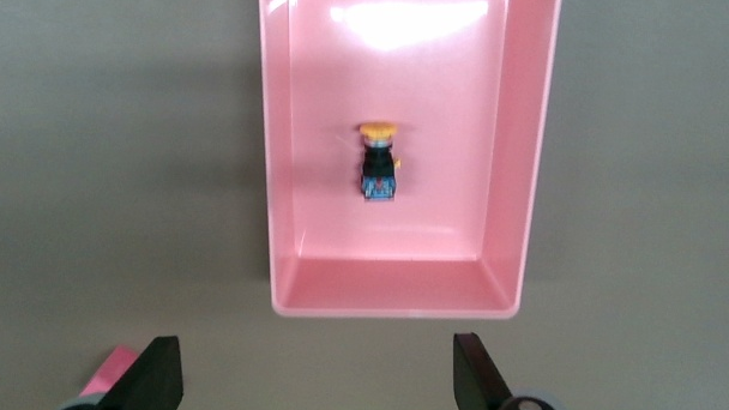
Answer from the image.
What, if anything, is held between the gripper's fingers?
Nothing

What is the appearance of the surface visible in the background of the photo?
The background is a plain, smooth grey surface.

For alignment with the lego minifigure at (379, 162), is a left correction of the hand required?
Nope

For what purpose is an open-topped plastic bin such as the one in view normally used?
Holding or storing small items

